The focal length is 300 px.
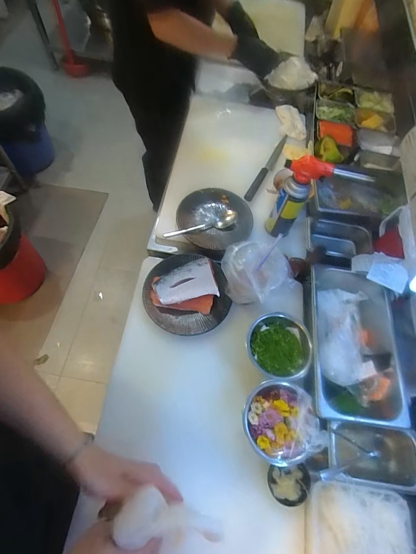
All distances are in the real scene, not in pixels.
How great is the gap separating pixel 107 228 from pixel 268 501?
1626mm

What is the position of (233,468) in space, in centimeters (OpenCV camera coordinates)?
(4.6, 35.2, 54.1)

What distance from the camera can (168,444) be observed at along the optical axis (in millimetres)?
564

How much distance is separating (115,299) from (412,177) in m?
1.48

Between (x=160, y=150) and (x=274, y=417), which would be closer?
(x=274, y=417)

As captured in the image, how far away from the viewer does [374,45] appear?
973 millimetres

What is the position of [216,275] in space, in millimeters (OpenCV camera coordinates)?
(19, -2, 684)

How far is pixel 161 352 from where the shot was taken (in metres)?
0.62

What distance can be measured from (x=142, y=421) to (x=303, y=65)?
1.21 meters

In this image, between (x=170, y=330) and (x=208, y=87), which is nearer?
(x=170, y=330)

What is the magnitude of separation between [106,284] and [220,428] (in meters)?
1.21

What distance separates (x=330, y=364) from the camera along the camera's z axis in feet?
1.95

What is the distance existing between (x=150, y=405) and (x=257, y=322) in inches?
10.74

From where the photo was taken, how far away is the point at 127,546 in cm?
36.6

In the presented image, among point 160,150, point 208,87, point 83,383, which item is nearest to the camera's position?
point 208,87

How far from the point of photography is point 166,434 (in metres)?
0.57

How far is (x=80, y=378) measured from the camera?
55.27 inches

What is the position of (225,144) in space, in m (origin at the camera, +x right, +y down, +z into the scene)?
(0.060, -0.454, 1.011)

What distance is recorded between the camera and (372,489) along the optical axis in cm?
50.8

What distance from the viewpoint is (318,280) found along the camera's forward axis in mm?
678

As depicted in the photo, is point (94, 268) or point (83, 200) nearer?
point (94, 268)

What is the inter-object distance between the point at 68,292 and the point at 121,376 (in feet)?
3.75

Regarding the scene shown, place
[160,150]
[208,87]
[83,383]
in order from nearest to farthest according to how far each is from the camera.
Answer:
[208,87], [83,383], [160,150]
